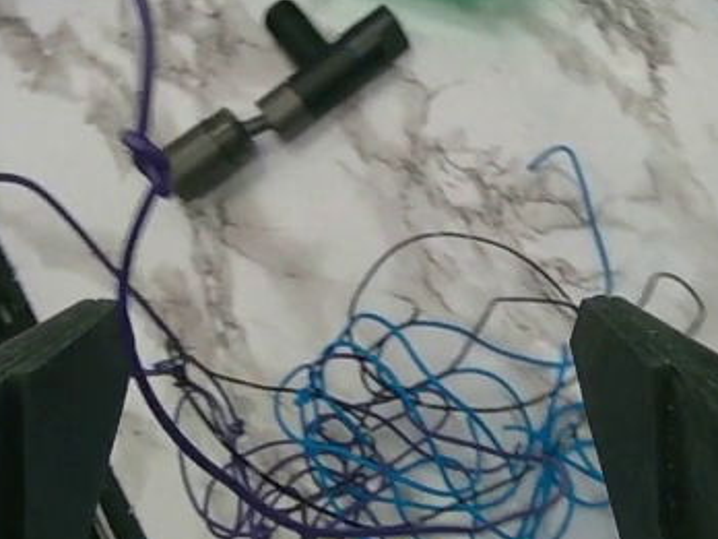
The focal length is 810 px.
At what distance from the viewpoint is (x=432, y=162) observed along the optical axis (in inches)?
14.07

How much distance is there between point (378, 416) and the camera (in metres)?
0.326

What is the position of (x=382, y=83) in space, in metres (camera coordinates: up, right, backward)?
(0.088, 0.011, -0.378)

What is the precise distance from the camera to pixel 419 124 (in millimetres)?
365

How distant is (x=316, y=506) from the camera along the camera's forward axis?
1.064ft

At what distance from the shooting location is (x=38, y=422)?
11.3 centimetres

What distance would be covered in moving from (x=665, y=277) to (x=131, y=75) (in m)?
0.285

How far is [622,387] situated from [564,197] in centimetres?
21.8

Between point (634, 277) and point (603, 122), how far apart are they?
70 millimetres

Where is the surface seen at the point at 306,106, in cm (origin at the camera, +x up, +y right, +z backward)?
(7.4, -2.4, -36.5)

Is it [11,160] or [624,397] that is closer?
[624,397]

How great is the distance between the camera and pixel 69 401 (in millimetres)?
123

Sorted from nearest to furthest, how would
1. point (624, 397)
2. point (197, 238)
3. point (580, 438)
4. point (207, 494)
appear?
1. point (624, 397)
2. point (580, 438)
3. point (207, 494)
4. point (197, 238)

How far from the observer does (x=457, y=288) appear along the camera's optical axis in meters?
0.336

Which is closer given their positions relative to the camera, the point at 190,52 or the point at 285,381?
the point at 285,381

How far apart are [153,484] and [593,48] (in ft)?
0.877

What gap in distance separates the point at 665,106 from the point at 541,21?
0.231 ft

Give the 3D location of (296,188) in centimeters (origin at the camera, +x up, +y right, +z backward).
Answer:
(3.7, -2.9, -37.4)

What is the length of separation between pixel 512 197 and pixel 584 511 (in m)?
0.127

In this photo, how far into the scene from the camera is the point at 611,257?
321 mm

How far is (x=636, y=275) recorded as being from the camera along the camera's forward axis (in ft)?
1.037

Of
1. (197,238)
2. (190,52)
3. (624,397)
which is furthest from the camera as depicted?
(190,52)

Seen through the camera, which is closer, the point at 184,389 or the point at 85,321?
the point at 85,321
